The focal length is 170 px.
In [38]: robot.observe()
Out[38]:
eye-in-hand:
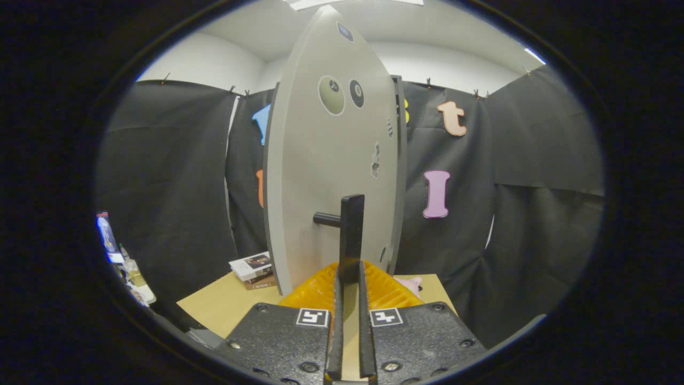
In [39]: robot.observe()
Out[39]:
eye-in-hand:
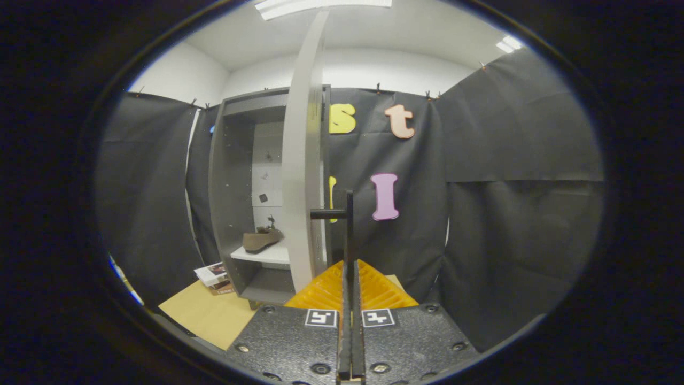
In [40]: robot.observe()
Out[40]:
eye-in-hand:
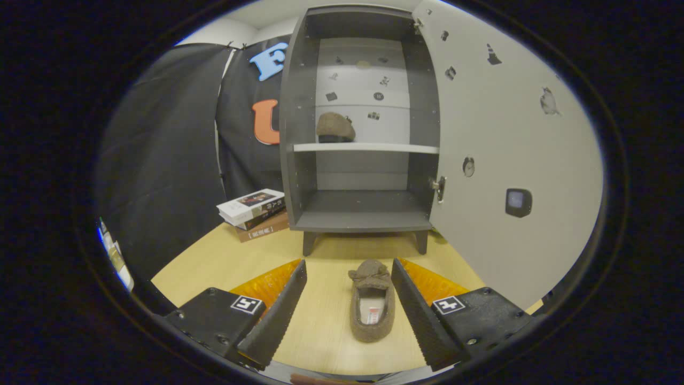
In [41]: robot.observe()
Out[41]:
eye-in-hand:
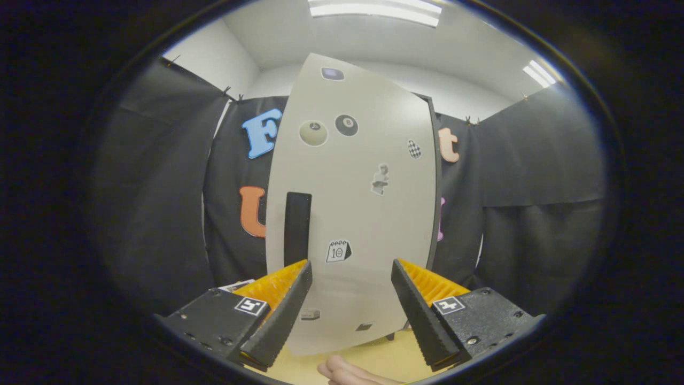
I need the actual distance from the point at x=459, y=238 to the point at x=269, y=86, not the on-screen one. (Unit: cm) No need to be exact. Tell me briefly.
Around 225 centimeters.
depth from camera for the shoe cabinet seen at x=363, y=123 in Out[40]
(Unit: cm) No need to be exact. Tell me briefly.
It's 58 centimeters away.
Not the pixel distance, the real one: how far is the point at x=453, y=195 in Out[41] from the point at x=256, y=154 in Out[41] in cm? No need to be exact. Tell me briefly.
Roughly 122 centimeters in a straight line.
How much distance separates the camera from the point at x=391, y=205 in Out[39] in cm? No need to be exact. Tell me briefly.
Roughly 99 centimeters.
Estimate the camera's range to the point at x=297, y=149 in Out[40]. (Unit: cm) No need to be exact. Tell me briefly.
Around 38 centimeters.
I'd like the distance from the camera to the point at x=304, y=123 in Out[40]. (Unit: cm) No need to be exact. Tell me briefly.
That's 45 centimeters.
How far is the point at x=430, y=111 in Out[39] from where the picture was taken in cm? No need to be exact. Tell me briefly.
That's 98 centimeters.
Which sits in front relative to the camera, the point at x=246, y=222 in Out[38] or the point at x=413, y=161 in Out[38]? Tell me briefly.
It looks like the point at x=413, y=161 in Out[38] is nearer.
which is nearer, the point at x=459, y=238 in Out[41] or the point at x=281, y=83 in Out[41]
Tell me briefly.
Closer: the point at x=459, y=238 in Out[41]
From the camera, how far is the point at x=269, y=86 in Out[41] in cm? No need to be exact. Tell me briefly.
Roughly 130 centimeters from the viewpoint.
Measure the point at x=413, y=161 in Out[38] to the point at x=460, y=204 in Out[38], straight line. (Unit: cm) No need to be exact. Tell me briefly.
Estimated: 42 centimeters.
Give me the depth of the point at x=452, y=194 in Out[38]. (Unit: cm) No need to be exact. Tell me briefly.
87 centimeters from the camera.
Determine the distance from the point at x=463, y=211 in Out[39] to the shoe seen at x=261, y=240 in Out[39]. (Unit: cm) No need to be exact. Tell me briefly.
The distance is about 103 centimeters.
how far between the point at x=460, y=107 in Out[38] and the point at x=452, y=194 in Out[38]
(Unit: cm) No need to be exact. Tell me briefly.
67 centimeters
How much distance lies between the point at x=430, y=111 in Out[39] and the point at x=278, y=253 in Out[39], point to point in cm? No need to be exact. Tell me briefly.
Around 132 centimeters.
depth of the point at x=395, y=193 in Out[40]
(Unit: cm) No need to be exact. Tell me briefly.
Somewhere near 62 centimeters.
